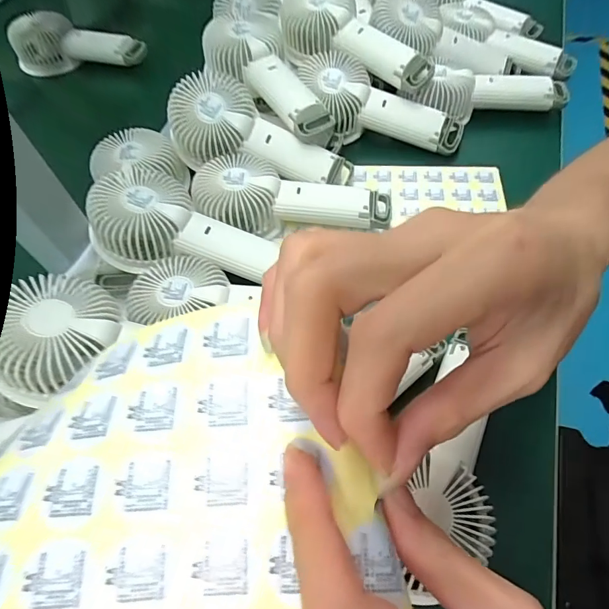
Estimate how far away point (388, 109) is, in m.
0.409
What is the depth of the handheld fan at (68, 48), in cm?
53.3
